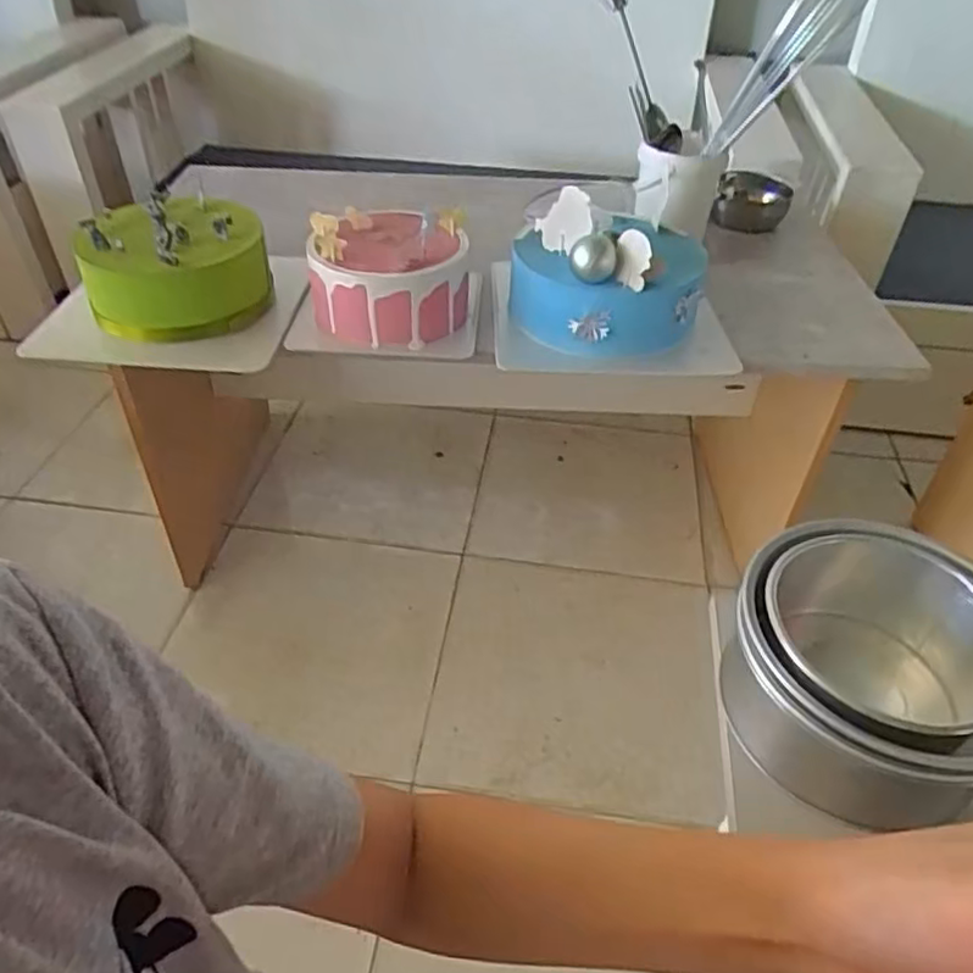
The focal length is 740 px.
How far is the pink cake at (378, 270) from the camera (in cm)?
82.4
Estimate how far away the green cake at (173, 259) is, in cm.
81.3
